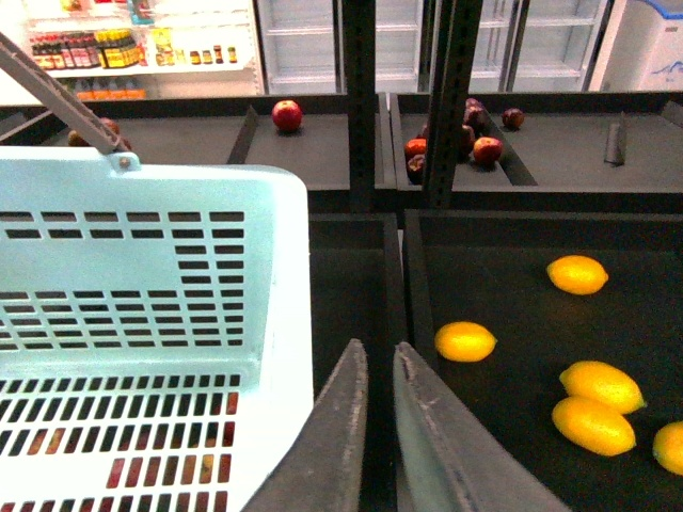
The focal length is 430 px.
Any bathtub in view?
No
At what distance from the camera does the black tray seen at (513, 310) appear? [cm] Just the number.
69.3
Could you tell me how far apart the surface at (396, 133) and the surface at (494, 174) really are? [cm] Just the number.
28.6
